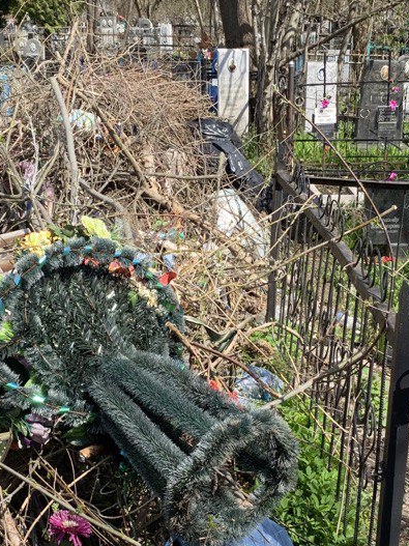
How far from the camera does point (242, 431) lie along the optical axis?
2.34 meters

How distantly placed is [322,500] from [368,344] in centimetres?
76

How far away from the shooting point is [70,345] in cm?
301

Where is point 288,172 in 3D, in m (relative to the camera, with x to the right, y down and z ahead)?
(0.58, -0.69, 6.42)

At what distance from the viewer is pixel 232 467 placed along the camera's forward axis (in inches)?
101

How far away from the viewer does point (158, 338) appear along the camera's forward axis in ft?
10.7

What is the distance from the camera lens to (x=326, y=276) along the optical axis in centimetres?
459

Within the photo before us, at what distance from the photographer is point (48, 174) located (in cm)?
589

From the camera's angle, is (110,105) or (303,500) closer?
(303,500)

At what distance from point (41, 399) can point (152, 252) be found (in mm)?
1903

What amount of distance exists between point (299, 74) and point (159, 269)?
10.4 metres

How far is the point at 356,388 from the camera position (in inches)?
146

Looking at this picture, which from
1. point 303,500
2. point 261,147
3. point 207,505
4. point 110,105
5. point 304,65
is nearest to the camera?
point 207,505

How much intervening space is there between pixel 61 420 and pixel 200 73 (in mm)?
10813

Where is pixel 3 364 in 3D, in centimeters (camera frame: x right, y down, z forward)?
(-67, 30, 294)

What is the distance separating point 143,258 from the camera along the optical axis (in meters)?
3.34

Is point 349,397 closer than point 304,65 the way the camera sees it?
Yes

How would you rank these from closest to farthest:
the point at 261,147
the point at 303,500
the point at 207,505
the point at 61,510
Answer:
the point at 207,505 → the point at 61,510 → the point at 303,500 → the point at 261,147

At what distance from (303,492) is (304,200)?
1.84 metres

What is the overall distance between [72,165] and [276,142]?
13.0ft

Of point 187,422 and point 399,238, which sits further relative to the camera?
point 399,238

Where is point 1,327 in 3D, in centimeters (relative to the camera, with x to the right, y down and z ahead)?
(-69, 19, 302)

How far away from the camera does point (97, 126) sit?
6.56m
